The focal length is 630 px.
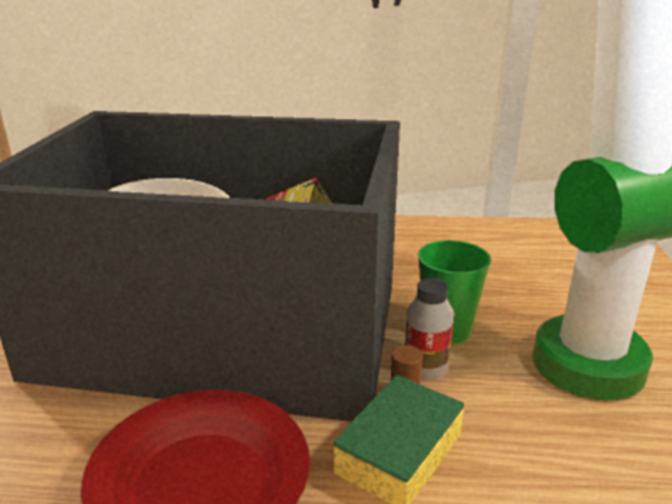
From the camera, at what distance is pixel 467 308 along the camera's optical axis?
0.694 meters

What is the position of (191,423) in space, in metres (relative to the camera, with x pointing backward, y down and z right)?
(-0.590, 0.162, -0.136)

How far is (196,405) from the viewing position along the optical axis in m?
0.601

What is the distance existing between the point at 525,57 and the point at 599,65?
1.399m

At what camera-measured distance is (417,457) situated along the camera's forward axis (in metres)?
0.516

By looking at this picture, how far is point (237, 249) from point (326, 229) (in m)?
0.081

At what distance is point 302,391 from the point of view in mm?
599

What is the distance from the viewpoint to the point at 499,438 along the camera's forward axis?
59.0 centimetres

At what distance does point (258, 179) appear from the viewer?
0.775 m

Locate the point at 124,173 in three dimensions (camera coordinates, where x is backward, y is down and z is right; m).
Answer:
(-0.801, -0.100, -0.271)

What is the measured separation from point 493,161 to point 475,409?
1493 millimetres

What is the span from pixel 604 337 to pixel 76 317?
1.679 ft

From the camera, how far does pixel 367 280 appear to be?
53.2cm

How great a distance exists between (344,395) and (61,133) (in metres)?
0.425

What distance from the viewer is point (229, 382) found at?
60.9cm

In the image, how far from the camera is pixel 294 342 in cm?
57.4

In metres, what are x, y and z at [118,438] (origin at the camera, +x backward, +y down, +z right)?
(-0.558, 0.167, -0.195)

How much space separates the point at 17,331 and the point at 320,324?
31.3cm
